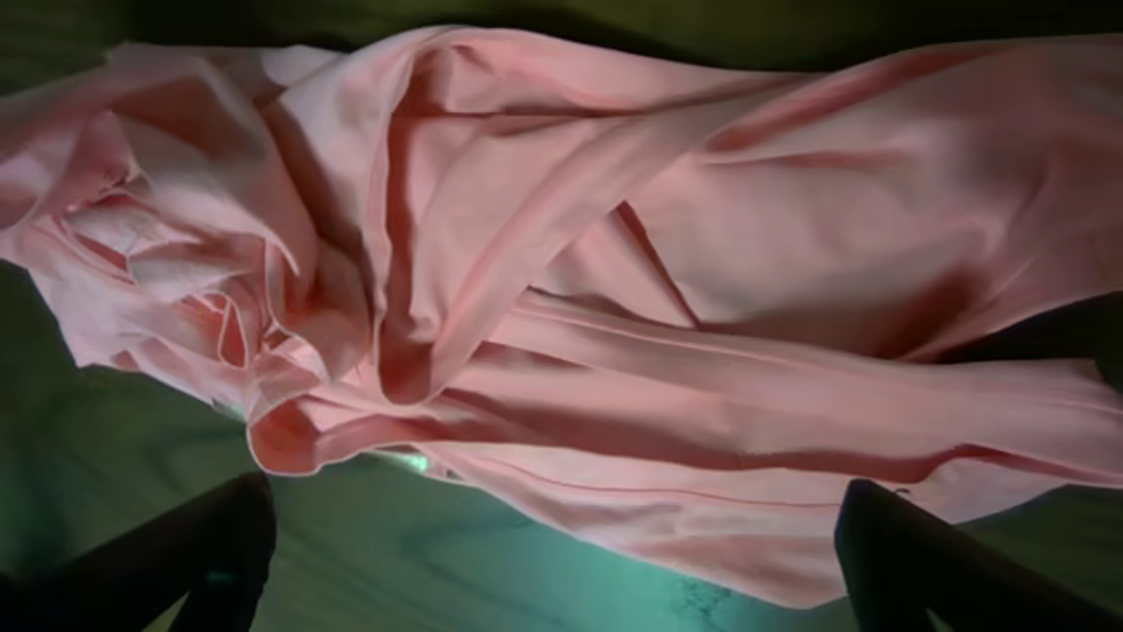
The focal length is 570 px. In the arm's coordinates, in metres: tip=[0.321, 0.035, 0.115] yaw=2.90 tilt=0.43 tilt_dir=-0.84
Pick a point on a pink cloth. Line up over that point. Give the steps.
Pink cloth: at (583, 269)
Going straight down, the gripper lands at: (672, 360)
Error right in the picture ≈ -0.034 m
Error up in the picture ≈ 0.029 m
Picture right, in the arm's axes = (cos(yaw), sin(yaw)) = (cos(2.90), sin(2.90)) = (-0.971, 0.239)
Picture up, in the arm's axes = (-sin(yaw), cos(yaw)) = (-0.239, -0.971)
Move = error right × picture right + error up × picture up = -0.034 × (-0.971, 0.239) + 0.029 × (-0.239, -0.971) = (0.026, -0.036) m
Goal = tip + move = (0.321, 0.035) + (0.026, -0.036) = (0.347, -0.001) m
Distance to move = √(0.026² + (-0.036)²) = 0.044 m
Lined up already (within 0.02 m)? 0.044 ≥ 0.02, so no
